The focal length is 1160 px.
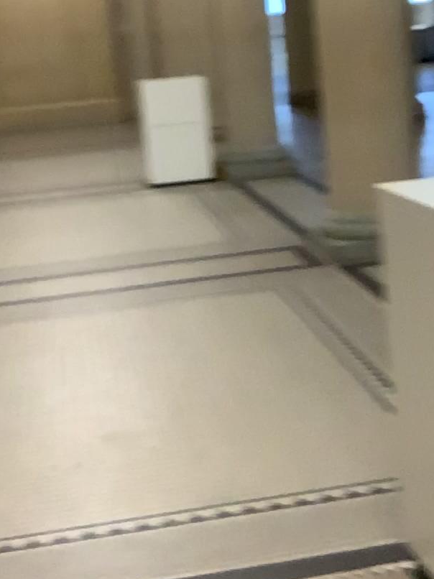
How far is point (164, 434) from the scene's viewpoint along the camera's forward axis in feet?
13.9

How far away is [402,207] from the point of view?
2.72m

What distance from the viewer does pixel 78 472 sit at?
13.0 ft

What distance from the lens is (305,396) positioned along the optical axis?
449 cm
